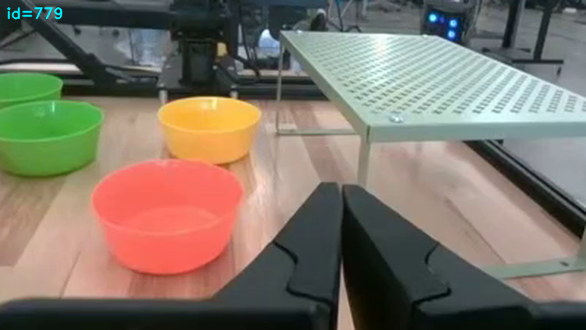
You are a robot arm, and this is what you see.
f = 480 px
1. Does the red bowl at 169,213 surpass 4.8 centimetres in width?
Yep
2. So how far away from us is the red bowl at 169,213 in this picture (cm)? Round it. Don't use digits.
Forty-three centimetres
